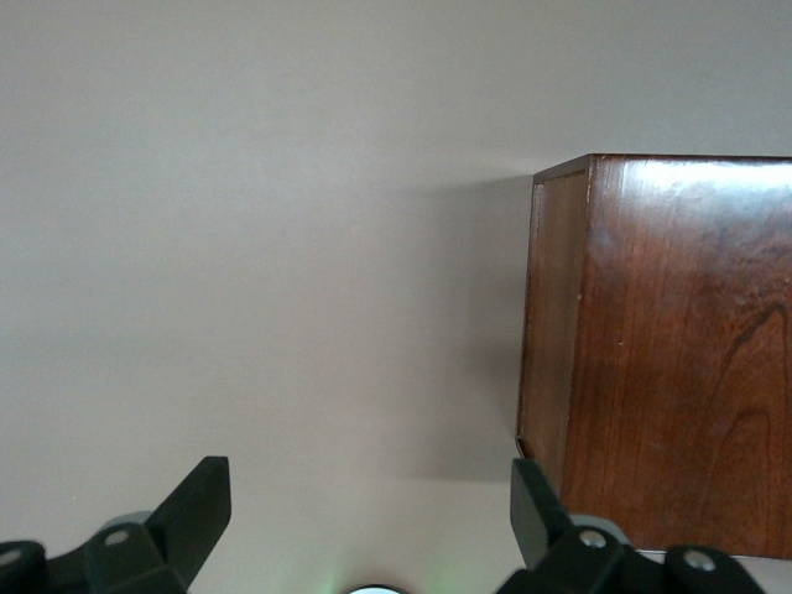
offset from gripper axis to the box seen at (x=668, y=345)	Right: 23 centimetres and up: 1 centimetre.
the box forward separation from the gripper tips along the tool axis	23 centimetres.
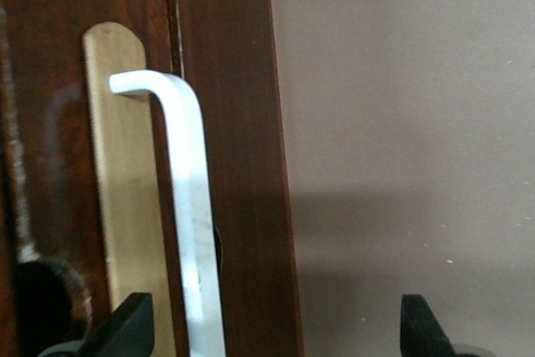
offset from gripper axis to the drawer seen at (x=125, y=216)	Left: 5 centimetres and up: 4 centimetres.
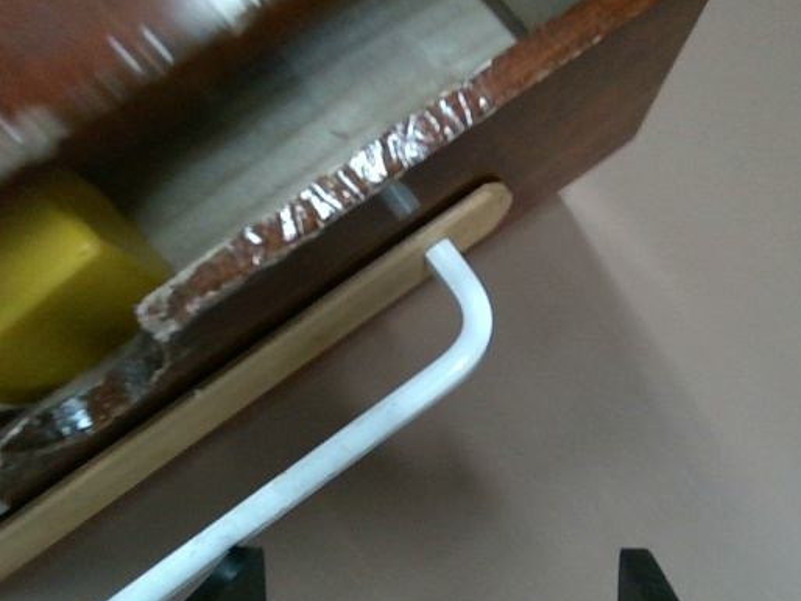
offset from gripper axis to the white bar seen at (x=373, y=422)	Left: 2 centimetres and up: 4 centimetres.
